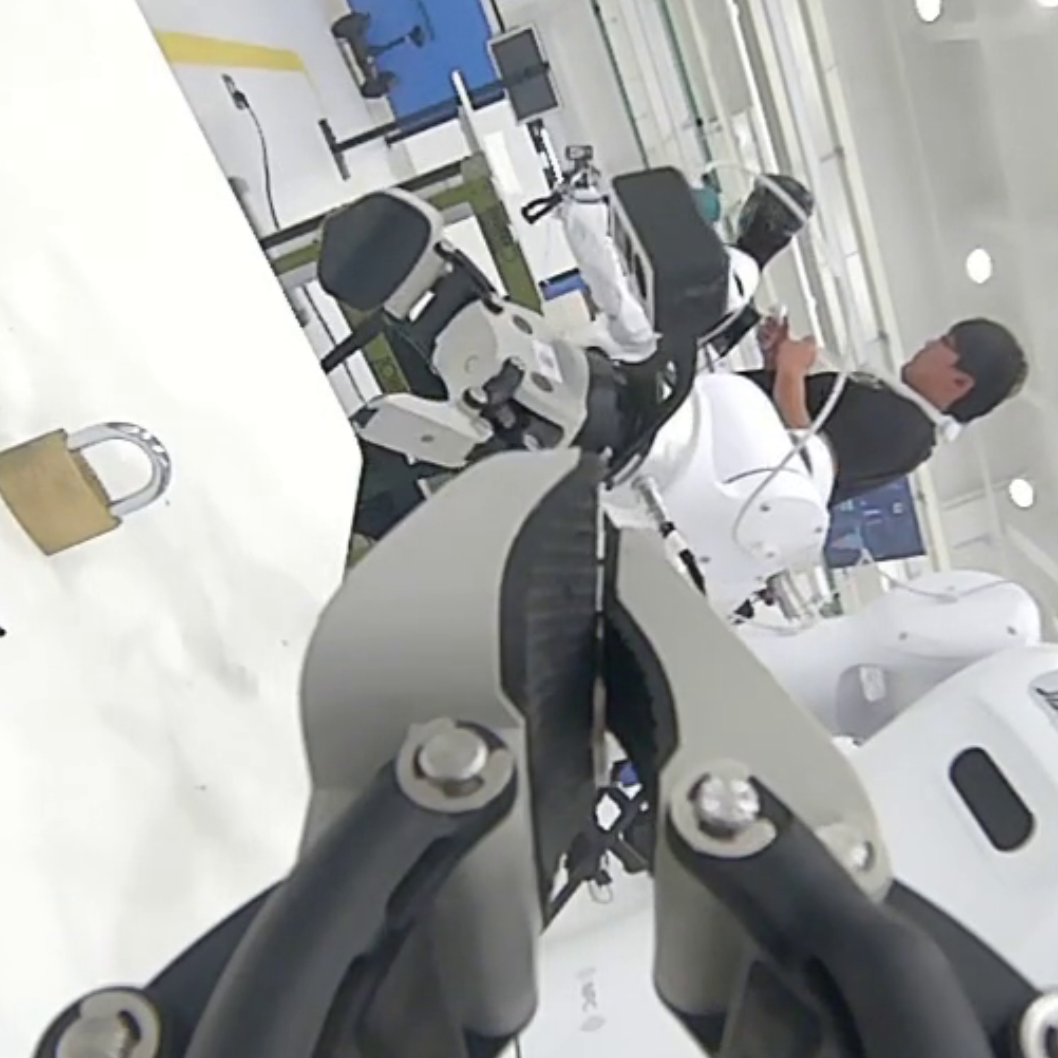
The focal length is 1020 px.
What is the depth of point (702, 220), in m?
0.390
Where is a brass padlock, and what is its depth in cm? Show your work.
Pixel: (55, 495)
Endpoints: (64, 432), (106, 531)
Size in the image = √((106 − 64)² + (531 − 432)²) = 108 px
Actual size ≈ 4.2 cm
Depth = focal length × actual size / size in the image = 1020 × 4.2 / 108 = 39.7 cm
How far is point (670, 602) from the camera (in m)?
0.114
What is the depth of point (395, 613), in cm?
10.2
